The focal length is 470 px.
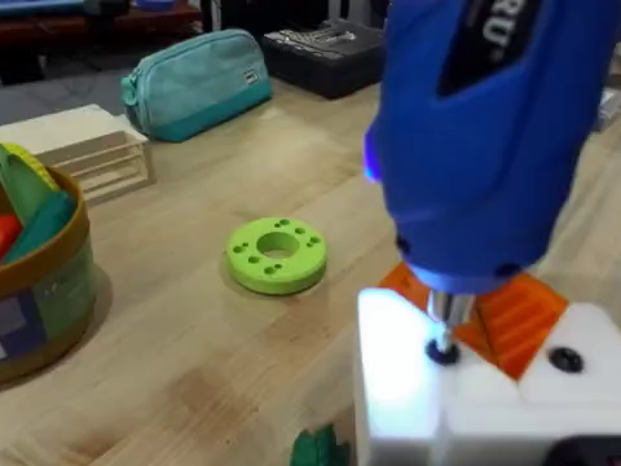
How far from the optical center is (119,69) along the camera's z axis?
5.046 feet

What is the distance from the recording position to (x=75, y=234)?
0.305 metres

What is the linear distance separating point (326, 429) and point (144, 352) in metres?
0.150

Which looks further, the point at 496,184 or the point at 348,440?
the point at 348,440

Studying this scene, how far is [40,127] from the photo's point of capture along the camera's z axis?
0.500 meters

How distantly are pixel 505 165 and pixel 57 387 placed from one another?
1.057ft

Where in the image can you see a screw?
(444, 350)

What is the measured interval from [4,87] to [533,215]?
5.331 ft

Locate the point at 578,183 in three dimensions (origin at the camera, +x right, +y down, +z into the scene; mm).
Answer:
(344, -64, 586)

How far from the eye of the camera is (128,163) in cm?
50.1

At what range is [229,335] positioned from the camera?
0.361 metres

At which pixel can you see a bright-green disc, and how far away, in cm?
(274,253), 43.5 cm

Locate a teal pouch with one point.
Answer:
(193, 80)

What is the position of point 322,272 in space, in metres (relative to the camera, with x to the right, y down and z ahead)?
(0.011, 0.035, 0.414)

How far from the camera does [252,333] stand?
0.364 meters

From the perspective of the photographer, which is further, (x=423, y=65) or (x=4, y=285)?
(x=4, y=285)

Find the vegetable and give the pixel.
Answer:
[317, 448]

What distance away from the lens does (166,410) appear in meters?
0.309

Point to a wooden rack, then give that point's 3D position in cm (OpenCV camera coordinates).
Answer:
[89,155], at (-21.7, -7.6, 48.0)

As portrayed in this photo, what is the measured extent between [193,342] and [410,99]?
0.288m

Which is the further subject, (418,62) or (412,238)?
(412,238)

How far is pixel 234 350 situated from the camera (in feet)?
1.147
